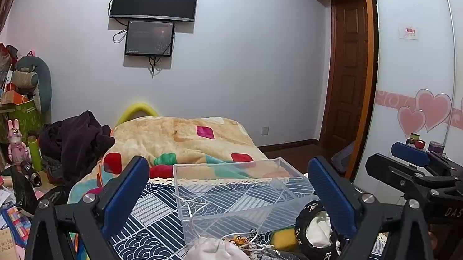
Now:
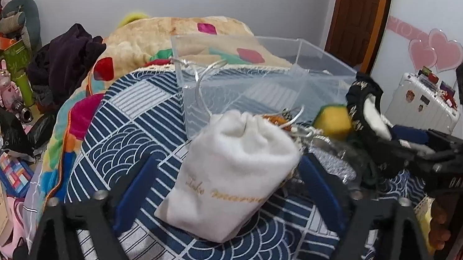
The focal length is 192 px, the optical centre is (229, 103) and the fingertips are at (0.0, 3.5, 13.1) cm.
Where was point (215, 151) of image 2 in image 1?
out of view
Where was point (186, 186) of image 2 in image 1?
out of view
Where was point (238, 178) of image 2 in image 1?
out of view
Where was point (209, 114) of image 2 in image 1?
[199, 233]
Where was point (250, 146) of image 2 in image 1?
[220, 258]
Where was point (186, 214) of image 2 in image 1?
out of view
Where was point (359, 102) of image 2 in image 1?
[304, 224]
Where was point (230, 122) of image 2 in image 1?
[208, 245]
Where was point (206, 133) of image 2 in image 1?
[195, 249]
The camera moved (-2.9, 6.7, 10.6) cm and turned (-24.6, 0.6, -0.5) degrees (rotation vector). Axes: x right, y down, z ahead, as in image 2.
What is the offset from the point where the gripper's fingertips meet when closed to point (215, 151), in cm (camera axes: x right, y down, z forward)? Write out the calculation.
In image 1: out of view, so can't triangulate
Depth by eye ≈ 12.0 cm
Right of the camera = (x - centre x) * depth / focal length = (215 - 229) * 12.0 / 192 = -0.9 cm
Down from the camera = (y - centre y) * depth / focal length = (151 - 103) * 12.0 / 192 = 3.0 cm
Offset = (right, down, depth) - fingertips = (-0.9, 3.0, 12.0) - (0.0, 3.5, 13.1) = (-0.9, -0.5, -1.1) cm
Between the fingers? yes
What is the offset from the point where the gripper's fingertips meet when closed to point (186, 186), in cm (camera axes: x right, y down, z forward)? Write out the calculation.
In image 1: out of view, so can't triangulate
Depth by eye ≈ 11.9 cm
Right of the camera ≈ -3.0 cm
Down from the camera ≈ 5.6 cm
Offset = (right, down, depth) - fingertips = (-3.0, 5.6, 11.9) - (0.0, 3.5, 13.1) = (-3.0, 2.1, -1.2) cm
Between the fingers? maybe
